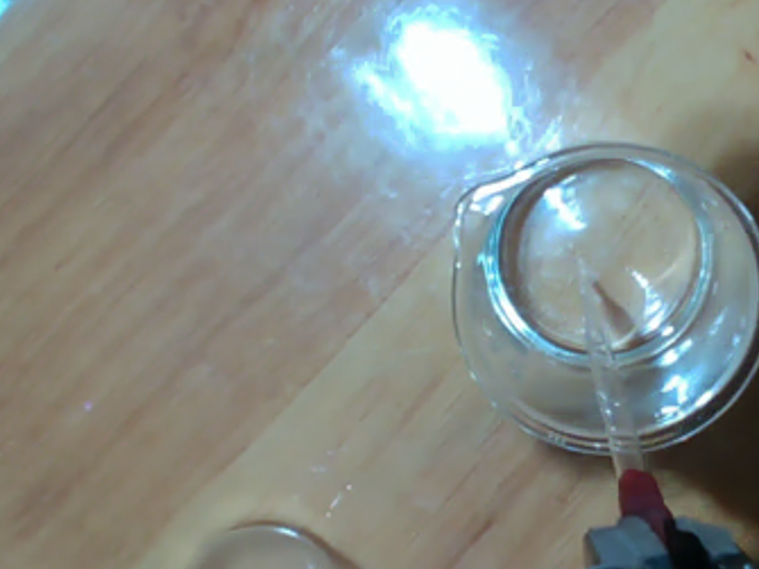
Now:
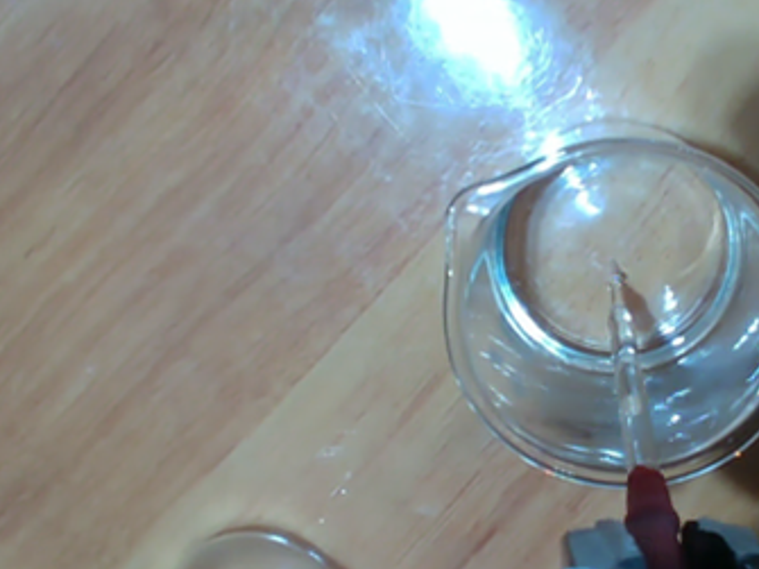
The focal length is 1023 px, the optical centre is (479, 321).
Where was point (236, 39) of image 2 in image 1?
[255, 70]
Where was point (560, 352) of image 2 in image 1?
[550, 351]
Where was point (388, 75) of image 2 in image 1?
[393, 103]
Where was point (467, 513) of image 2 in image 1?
[465, 506]
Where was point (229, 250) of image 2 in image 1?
[246, 262]
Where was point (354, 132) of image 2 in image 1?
[362, 154]
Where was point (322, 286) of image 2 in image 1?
[331, 295]
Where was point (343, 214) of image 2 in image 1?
[351, 228]
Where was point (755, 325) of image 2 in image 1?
[725, 321]
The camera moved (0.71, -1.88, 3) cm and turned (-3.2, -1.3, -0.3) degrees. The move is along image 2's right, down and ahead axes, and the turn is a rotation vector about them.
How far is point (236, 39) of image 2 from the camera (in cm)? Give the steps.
In image 1: (255, 70)
Lens distortion: small
With the camera's turn undone = (255, 70) rotated by (3.2, 1.3, 0.3) degrees = (277, 9)
Parallax in x = 277 - 236 = 41 px
Pixels from centre = 277 - 479 = -202 px
Depth = (focal length * move right - pixels from centre * move ahead) / parallax = (1023 * 0.71 - (-202) * 3) / 41 = (726.33 - (-606)) / 41 = 1332.33 / 41 = 32.5 cm
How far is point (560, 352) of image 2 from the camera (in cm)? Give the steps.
In image 1: (550, 351)
Lens distortion: small
With the camera's turn undone = (550, 351) rotated by (3.2, 1.3, 0.3) degrees = (573, 294)
Parallax in y = 294 - 352 = -58 px
Pixels from centre = 294 - 321 = -27 px
Depth = (focal length * move down - pixels from centre * move ahead) / parallax = (1023 * (-1.88) - (-27) * 3) / (-58) = (-1923.24 - (-81)) / (-58) = -1842.24 / (-58) = 31.8 cm
